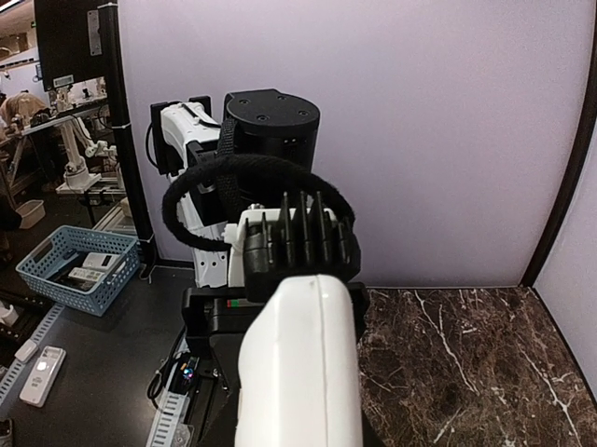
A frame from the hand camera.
true distance the point at (504, 153) to the point at (267, 72)	50.8 cm
distance from camera to the point at (267, 72)	52.4 cm
point-to-point distance the point at (52, 209)–the point at (182, 283)	273.5 cm
depth reading for the point at (52, 209)	250.5 cm
depth reading for the point at (172, 287)	69.5 cm
the point at (121, 401) vs the point at (504, 153) nearer camera	the point at (121, 401)
the point at (471, 312) distance to camera	62.0 cm
